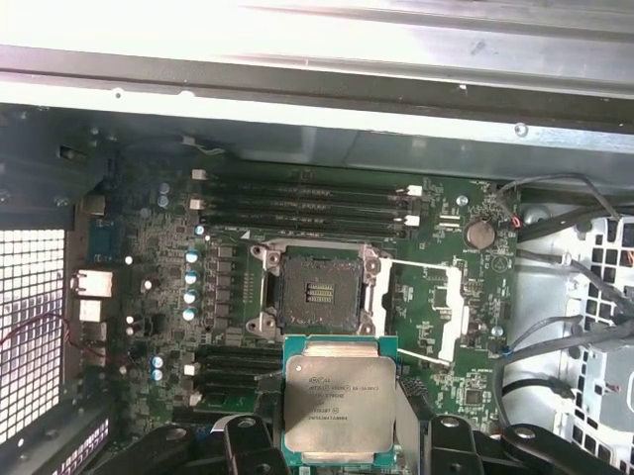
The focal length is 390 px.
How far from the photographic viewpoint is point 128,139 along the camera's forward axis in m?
0.228

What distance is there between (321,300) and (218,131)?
5.47 inches

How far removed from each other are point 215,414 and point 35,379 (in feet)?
0.378

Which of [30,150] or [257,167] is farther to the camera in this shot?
[257,167]

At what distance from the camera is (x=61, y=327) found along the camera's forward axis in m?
0.247

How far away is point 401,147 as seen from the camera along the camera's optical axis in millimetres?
211

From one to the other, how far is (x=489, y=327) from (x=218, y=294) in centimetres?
20.4

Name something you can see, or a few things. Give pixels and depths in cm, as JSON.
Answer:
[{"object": "cpu", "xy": [340, 406], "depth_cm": 14.8}]

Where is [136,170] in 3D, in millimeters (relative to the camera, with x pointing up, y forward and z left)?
(52, 282, 131)

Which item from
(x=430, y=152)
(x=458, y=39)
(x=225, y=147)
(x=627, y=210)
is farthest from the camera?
(x=458, y=39)

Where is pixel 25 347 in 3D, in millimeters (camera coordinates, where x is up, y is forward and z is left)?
(-59, 216, 163)

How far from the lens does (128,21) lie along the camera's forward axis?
29.1 centimetres

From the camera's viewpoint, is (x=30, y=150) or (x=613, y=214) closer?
(x=30, y=150)

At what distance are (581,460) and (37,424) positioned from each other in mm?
272

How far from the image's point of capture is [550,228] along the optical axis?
0.300 meters

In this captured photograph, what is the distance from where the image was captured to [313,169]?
28.5 centimetres

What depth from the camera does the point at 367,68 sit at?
303 mm

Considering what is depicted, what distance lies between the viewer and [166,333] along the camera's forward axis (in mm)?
288
